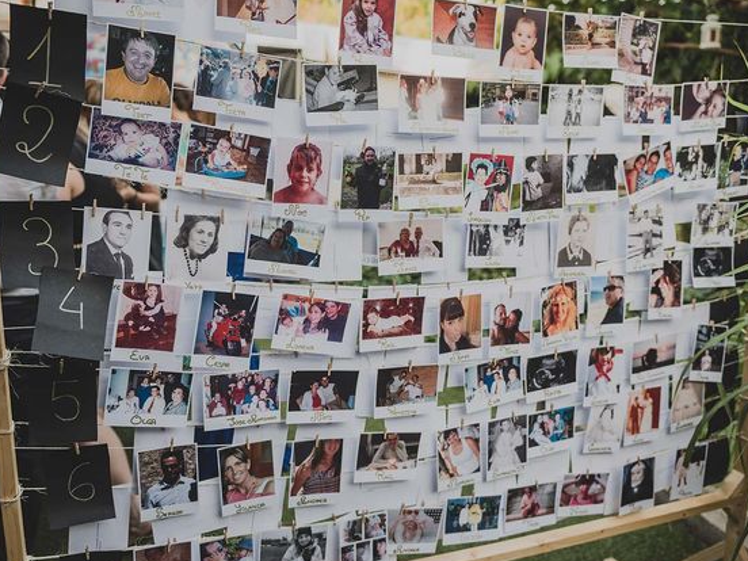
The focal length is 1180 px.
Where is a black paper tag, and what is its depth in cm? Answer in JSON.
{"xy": [72, 313], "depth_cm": 137.7}
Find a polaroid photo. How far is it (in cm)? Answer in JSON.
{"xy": [138, 75], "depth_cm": 139.2}
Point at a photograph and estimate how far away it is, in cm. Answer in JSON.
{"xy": [133, 149], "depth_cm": 140.2}
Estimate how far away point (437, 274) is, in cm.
161.8
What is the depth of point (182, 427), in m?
1.493
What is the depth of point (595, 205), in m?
1.748
